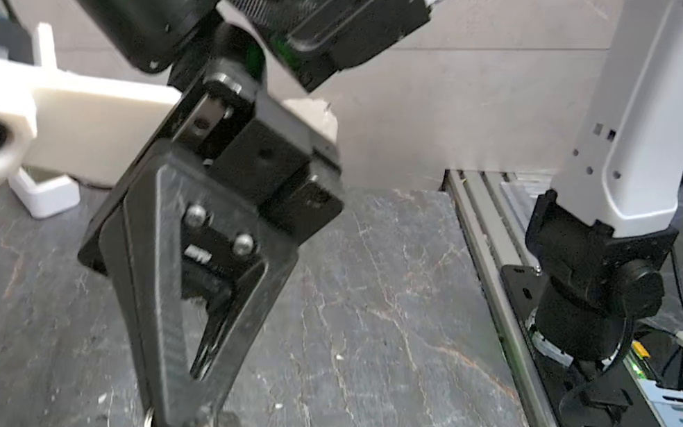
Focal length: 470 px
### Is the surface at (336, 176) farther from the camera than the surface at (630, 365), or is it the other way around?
The surface at (630, 365).

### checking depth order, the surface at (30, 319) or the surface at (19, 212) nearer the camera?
The surface at (30, 319).

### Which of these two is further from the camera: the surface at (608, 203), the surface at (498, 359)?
The surface at (498, 359).

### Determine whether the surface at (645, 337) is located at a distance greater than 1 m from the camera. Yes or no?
No.

